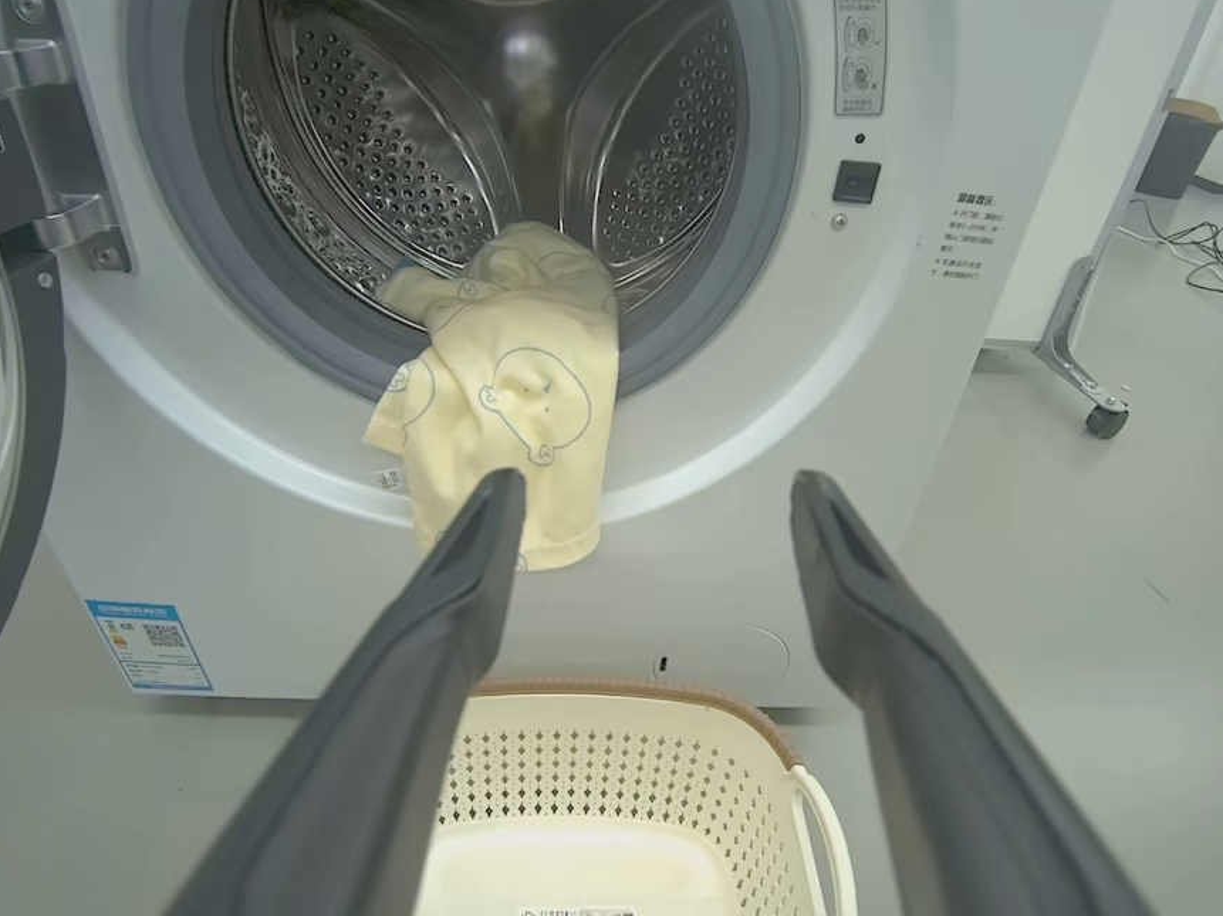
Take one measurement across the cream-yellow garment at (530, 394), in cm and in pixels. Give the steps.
True size ≈ 13.6 cm
Opposite edges: (391, 383), (612, 402)
Size in pixels = √((612 - 391)² + (402 - 383)²) = 222 px
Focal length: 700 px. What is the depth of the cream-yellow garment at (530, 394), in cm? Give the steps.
Distance = focal length · true size / size in pixels = 700 · 13.6 / 222 = 42.9 cm
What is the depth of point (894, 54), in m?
0.342
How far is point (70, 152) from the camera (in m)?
0.334
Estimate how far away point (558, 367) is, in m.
0.431
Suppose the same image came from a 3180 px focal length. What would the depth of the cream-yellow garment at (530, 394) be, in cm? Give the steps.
Distance = focal length · true size / size in pixels = 3180 · 13.6 / 222 = 194.8 cm
